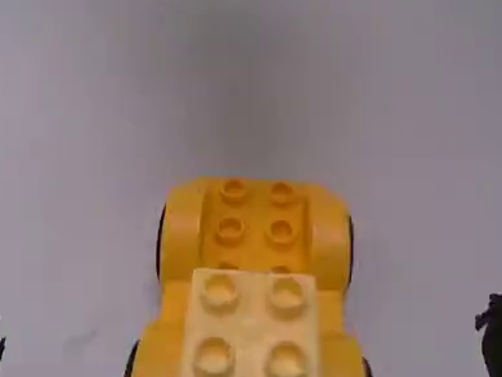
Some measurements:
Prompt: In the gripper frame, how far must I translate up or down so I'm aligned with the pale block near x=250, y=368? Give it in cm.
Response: down 2.1

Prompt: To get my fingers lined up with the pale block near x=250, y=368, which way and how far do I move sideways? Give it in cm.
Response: right 0.2

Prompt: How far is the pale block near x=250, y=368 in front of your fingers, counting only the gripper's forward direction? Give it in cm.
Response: 0.7

